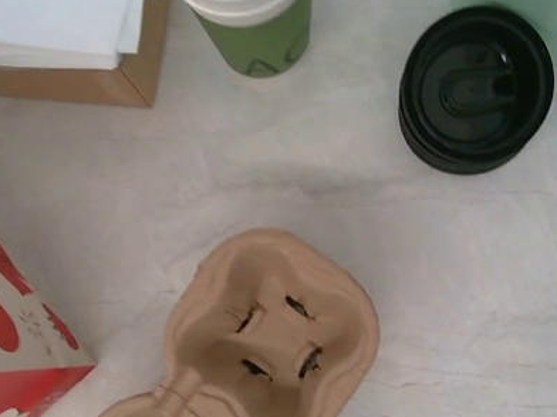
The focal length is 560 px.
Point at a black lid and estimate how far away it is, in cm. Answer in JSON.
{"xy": [478, 81], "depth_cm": 34.4}
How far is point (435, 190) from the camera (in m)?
0.39
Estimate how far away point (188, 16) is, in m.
0.41
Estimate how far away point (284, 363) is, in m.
0.34
